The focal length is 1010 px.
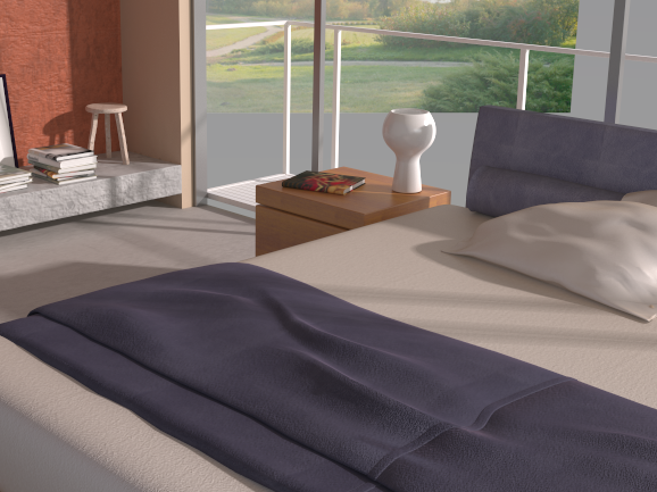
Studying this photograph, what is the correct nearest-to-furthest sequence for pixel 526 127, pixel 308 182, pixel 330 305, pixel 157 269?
pixel 330 305 < pixel 526 127 < pixel 308 182 < pixel 157 269

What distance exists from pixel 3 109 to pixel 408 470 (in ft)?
14.2

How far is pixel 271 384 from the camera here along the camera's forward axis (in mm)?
2350

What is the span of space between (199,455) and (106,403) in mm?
327

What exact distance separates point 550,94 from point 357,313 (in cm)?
2179

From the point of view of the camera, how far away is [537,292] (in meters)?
3.08

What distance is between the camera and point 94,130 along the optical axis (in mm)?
5893

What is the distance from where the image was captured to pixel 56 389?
237 centimetres

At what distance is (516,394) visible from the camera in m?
2.34

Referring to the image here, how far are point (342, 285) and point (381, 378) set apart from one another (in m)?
0.75

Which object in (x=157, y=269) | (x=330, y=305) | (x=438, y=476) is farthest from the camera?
(x=157, y=269)

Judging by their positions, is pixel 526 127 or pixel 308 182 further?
pixel 308 182

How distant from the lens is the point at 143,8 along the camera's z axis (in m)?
5.95

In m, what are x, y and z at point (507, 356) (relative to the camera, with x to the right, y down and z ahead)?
(0.46, 0.28, 2.60)

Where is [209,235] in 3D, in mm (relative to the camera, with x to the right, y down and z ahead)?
(-654, -57, 5547)

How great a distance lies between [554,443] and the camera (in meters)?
2.11

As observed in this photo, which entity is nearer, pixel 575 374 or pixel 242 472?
pixel 242 472

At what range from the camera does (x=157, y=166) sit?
5.94 m

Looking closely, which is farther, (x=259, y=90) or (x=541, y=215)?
(x=259, y=90)

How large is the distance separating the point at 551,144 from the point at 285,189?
3.70 ft

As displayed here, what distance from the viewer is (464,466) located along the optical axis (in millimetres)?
2013

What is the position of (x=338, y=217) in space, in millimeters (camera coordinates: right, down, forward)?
(38, -114, 4018)

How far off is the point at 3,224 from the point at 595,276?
10.9 ft
